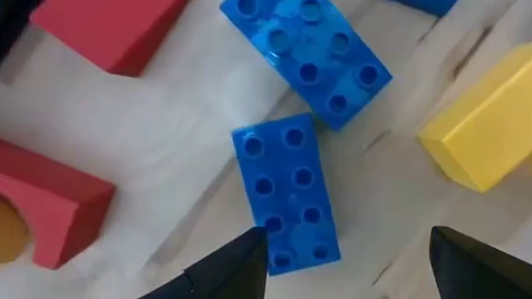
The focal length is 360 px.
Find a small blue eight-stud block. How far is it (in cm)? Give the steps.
Location: (289, 191)
Edges: (270, 121), (305, 268)
Span in pixels = sqrt((305 - 270)^2 + (268 - 121)^2) = 151 px
Actual span ≈ 6.4 cm
Depth = focal length * actual span / span in pixels = 360 * 6.4 / 151 = 15.3 cm
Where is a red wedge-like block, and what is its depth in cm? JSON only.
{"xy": [118, 17], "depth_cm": 12.8}
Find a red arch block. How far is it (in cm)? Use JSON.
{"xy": [23, 194], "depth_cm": 12.7}
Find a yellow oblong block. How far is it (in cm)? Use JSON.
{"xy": [510, 109], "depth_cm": 13.9}
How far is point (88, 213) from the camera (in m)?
0.141
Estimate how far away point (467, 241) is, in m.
0.092
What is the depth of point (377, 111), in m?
0.163
